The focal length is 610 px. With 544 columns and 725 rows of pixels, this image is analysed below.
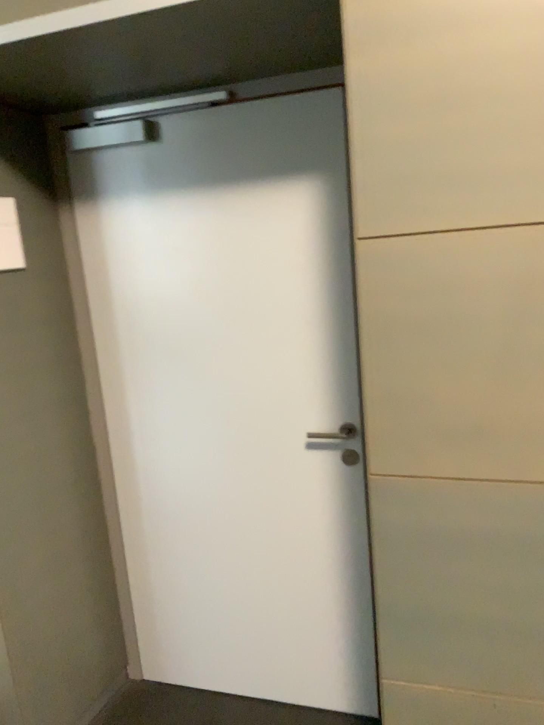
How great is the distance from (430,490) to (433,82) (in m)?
0.81

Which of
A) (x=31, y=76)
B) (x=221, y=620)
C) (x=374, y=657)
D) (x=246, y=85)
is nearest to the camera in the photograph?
(x=31, y=76)

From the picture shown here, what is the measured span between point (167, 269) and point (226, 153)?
1.32 ft

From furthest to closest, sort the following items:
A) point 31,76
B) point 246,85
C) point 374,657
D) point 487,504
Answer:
point 374,657
point 246,85
point 31,76
point 487,504

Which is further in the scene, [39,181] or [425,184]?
[39,181]

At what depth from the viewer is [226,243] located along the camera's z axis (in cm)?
185

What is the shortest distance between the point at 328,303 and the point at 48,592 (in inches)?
49.4

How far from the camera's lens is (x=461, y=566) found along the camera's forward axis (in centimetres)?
130

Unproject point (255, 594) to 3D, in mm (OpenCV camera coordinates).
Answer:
(-54, 823, 2086)

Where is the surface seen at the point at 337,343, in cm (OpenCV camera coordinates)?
(20, -4, 181)

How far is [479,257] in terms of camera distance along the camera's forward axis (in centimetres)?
116

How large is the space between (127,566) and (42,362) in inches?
33.2

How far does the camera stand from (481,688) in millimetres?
1345

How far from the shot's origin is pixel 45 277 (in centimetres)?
190

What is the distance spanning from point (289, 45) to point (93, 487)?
1512 mm

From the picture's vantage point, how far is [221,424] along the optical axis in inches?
78.2

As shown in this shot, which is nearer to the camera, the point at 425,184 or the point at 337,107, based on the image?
the point at 425,184

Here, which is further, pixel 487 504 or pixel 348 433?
pixel 348 433

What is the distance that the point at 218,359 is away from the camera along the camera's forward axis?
194cm

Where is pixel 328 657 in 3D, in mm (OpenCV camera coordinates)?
(194, 1015, 2043)

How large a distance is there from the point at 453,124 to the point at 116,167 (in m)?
1.15

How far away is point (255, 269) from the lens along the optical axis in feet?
6.02

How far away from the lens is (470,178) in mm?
1138
